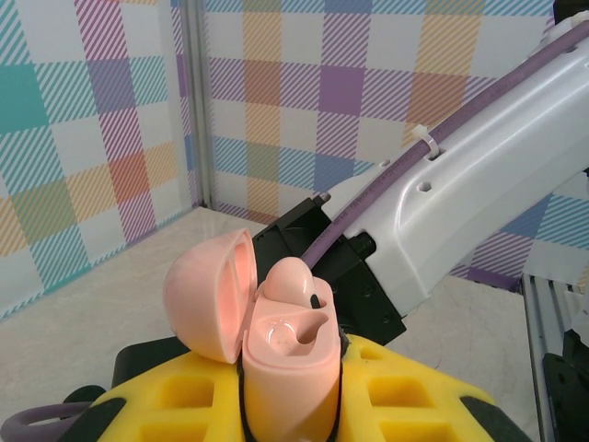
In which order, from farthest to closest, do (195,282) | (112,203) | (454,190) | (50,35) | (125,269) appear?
(112,203) > (125,269) > (50,35) > (454,190) > (195,282)

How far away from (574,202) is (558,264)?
0.122 m

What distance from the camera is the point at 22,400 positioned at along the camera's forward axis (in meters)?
0.424

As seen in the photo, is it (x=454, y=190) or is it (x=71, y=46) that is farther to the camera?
(x=71, y=46)

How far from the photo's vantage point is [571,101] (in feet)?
0.515

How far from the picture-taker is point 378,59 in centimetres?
65.1

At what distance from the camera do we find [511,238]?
0.669 meters

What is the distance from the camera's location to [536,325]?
22.06 inches

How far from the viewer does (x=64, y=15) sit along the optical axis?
21.77 inches

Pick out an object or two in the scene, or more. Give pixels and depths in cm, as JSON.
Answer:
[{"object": "charging case", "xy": [290, 364], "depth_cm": 7.0}]

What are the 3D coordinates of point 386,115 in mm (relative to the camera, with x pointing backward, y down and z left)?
(-685, -203, -186)

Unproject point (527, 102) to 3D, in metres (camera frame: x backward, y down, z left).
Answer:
(-0.161, -0.054, -0.108)

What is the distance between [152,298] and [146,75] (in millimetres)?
441

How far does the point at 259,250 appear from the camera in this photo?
191 mm

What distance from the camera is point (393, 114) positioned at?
0.679m

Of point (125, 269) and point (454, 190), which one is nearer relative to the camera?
point (454, 190)

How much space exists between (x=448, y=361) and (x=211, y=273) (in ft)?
1.683

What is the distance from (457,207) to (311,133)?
63.4 cm
